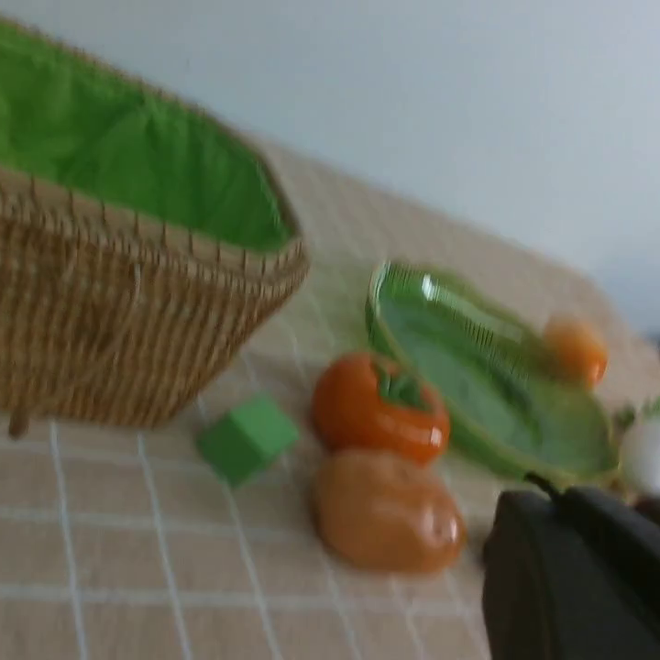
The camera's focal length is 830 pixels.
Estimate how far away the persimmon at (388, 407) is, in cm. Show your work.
Actual span ≈ 8.7 cm
Edge pixels: (312, 395), (448, 417)
Span in the image = √((448 − 312)² + (417 − 395)²) = 138 px
Depth = focal length × actual span ÷ span in the image = 830 × 8.7 ÷ 138 = 52.3 cm
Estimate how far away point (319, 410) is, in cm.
52.8
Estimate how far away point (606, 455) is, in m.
0.673
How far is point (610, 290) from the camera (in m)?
1.109
